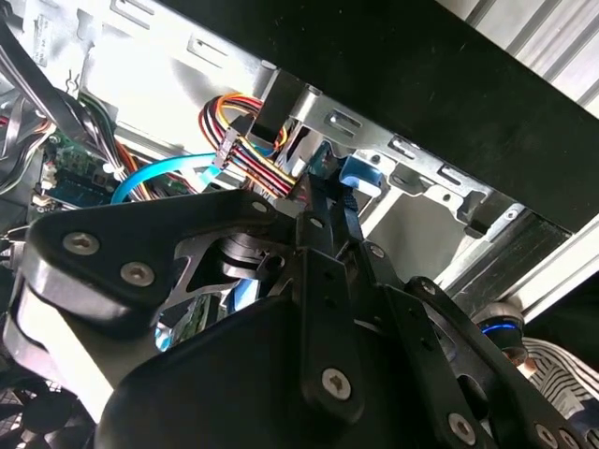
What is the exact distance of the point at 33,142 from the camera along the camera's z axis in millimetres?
273

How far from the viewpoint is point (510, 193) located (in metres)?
0.131

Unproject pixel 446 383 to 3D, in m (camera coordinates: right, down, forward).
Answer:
(0.031, 0.033, 0.076)

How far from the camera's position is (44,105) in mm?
160

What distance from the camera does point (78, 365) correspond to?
65mm

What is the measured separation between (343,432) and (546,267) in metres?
0.425

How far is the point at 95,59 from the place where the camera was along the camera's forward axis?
0.864 feet

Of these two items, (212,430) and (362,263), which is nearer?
(212,430)

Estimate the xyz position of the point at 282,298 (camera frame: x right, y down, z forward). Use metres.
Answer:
(-0.004, 0.018, 0.087)

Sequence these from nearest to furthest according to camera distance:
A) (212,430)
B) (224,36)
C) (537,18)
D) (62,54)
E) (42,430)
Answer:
(212,430) → (224,36) → (62,54) → (537,18) → (42,430)

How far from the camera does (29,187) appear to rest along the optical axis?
31.4 cm

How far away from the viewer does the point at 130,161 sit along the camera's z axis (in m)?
0.238

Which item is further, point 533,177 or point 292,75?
point 533,177

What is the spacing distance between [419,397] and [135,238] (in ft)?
0.215

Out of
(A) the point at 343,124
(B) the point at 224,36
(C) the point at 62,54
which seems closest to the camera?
(B) the point at 224,36

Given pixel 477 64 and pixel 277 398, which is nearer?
pixel 277 398

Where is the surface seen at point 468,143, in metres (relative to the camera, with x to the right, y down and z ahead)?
(0.056, -0.026, 0.120)

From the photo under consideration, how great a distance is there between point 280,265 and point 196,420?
60 mm

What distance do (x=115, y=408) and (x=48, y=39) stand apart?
22.5 cm

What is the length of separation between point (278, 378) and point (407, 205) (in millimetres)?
204

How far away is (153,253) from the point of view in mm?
77

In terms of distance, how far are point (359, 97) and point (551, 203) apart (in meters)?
0.083

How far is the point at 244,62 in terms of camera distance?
10.9 centimetres
